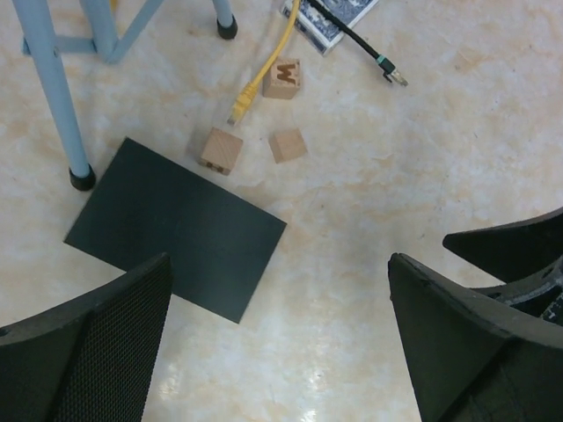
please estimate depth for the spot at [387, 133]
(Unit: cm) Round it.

About 42 cm.

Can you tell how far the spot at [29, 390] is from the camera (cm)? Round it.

I'd say 6 cm.

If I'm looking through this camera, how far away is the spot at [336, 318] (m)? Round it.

The depth is 0.38 m.

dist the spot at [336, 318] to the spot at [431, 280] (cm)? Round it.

Around 29 cm.

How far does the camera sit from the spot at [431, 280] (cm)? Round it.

It's roughly 11 cm from the lens.

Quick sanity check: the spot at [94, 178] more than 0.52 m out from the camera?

No.

